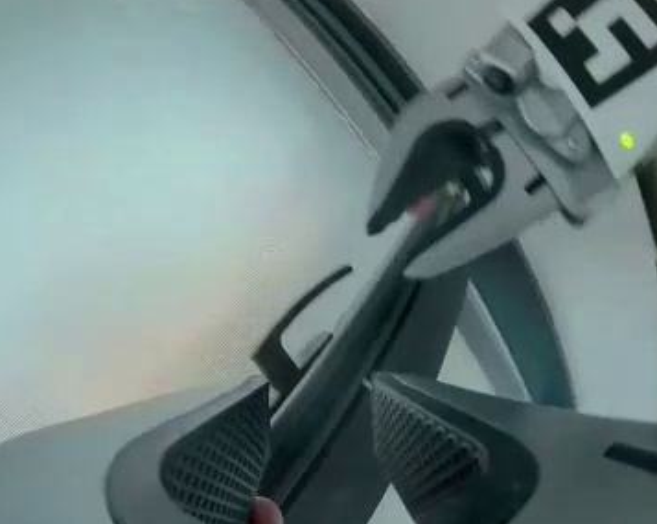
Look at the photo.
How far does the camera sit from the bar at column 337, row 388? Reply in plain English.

The camera is 20.8 cm from the bar at column 337, row 388.

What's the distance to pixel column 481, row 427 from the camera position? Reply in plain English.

6.5 cm or so.

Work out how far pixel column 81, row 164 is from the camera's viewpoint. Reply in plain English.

It's roughly 18.1 cm from the lens.

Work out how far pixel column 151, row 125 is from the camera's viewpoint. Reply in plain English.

Estimated at 23.1 cm.

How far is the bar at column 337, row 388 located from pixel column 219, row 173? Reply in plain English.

The distance is about 23.3 cm.

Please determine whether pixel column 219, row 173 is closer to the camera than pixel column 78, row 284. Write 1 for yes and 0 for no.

0

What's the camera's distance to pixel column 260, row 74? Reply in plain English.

34.9 cm, roughly.

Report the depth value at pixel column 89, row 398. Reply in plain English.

That's 14.8 cm.

